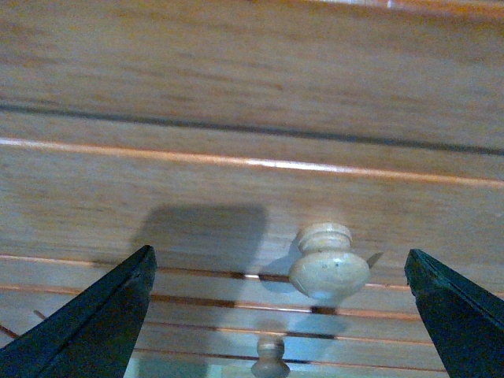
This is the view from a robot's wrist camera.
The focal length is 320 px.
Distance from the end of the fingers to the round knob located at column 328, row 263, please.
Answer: Around 1.8 centimeters, I'd say.
